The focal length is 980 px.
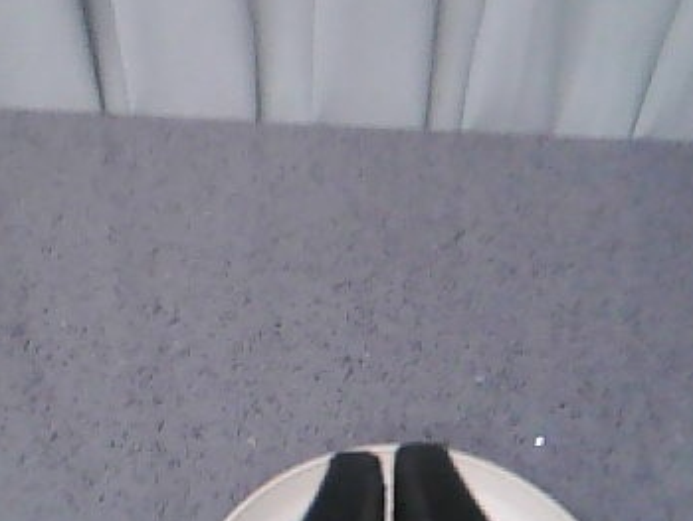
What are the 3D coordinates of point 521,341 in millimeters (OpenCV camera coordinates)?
(103, 48, 577)

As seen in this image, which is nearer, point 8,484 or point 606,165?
point 8,484

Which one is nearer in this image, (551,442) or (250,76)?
(551,442)

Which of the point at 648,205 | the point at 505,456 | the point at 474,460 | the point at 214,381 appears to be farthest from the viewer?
the point at 648,205

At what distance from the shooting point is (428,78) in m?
0.731

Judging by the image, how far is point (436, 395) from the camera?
54.3cm

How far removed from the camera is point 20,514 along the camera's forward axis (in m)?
0.487

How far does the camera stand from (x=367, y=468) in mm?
110

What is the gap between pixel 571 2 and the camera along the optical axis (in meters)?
0.682

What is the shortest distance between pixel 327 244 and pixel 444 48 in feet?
0.600

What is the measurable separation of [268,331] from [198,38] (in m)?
0.246

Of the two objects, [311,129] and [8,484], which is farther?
[311,129]

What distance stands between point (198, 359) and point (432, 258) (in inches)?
6.54

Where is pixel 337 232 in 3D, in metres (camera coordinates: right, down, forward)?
(-0.006, -0.018, 0.651)

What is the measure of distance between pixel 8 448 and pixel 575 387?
306 millimetres

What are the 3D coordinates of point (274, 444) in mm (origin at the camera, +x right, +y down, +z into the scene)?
(-38, 97, 517)

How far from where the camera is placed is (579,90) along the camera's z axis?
2.395ft

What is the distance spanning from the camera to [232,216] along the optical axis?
0.662m

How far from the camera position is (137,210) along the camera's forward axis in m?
0.665

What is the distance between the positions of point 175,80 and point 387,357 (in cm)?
29.4

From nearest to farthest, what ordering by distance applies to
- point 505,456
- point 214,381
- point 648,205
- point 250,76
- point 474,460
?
point 474,460 → point 505,456 → point 214,381 → point 648,205 → point 250,76

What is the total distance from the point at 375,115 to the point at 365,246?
145mm

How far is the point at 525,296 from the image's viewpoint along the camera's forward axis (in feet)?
1.994
